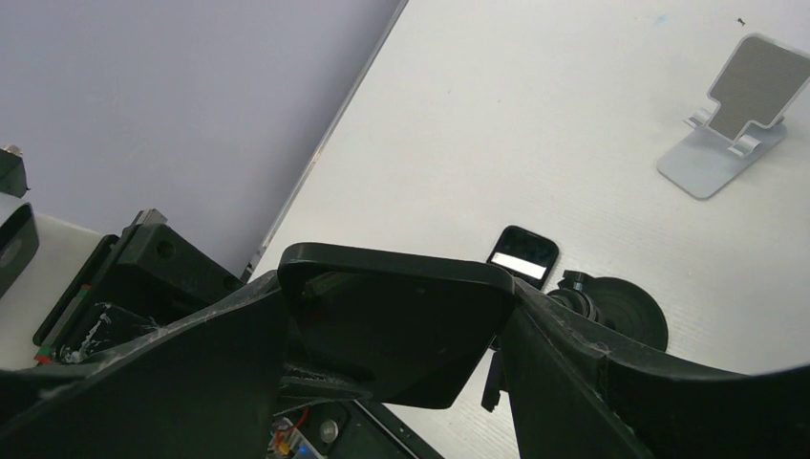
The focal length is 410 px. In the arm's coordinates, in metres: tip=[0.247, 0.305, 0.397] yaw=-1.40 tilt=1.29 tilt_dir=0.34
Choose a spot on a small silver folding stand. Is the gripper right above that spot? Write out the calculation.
Small silver folding stand: pixel (760, 81)
Where the gripper would land: (394, 278)
Error right in the picture ≈ 0.209 m
Error up in the picture ≈ 0.222 m
Picture right, in the arm's axes = (cos(yaw), sin(yaw)) = (cos(-1.40), sin(-1.40)) = (0.170, -0.985)
Picture up, in the arm's axes = (-sin(yaw), cos(yaw)) = (0.985, 0.170)
Move = error right × picture right + error up × picture up = 0.209 × (0.170, -0.985) + 0.222 × (0.985, 0.170) = (0.254, -0.168) m
Goal = tip + move = (0.247, 0.305) + (0.254, -0.168) = (0.501, 0.137) m
Distance to move = √(0.254² + (-0.168)²) = 0.305 m
Lined up (within 0.02 m)? 0.305 ≥ 0.02, so no
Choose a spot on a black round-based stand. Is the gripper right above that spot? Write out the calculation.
Black round-based stand: pixel (626, 306)
Where the gripper would land: (394, 278)
Error right in the picture ≈ 0.065 m
Error up in the picture ≈ 0.045 m (measured in the arm's xy plane; from this camera angle, the point appears below the landing spot)
Picture right, in the arm's axes = (cos(yaw), sin(yaw)) = (cos(-1.40), sin(-1.40)) = (0.170, -0.985)
Picture up, in the arm's axes = (-sin(yaw), cos(yaw)) = (0.985, 0.170)
Move = error right × picture right + error up × picture up = 0.065 × (0.170, -0.985) + 0.045 × (0.985, 0.170) = (0.055, -0.056) m
Goal = tip + move = (0.247, 0.305) + (0.055, -0.056) = (0.302, 0.249) m
Distance to move = √(0.055² + (-0.056)²) = 0.078 m
Lined up (within 0.02 m)? 0.078 ≥ 0.02, so no
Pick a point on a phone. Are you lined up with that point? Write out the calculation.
Phone: pixel (524, 253)
Where the gripper would land: (394, 278)
Error right in the picture ≈ -0.037 m (measured in the arm's xy plane; from this camera angle, the point appears right of the landing spot)
Error up in the picture ≈ 0.120 m
Picture right, in the arm's axes = (cos(yaw), sin(yaw)) = (cos(-1.40), sin(-1.40)) = (0.170, -0.985)
Picture up, in the arm's axes = (-sin(yaw), cos(yaw)) = (0.985, 0.170)
Move = error right × picture right + error up × picture up = -0.037 × (0.170, -0.985) + 0.120 × (0.985, 0.170) = (0.112, 0.057) m
Goal = tip + move = (0.247, 0.305) + (0.112, 0.057) = (0.359, 0.362) m
Distance to move = √(0.112² + 0.057²) = 0.126 m
Lined up (within 0.02 m)? 0.126 ≥ 0.02, so no
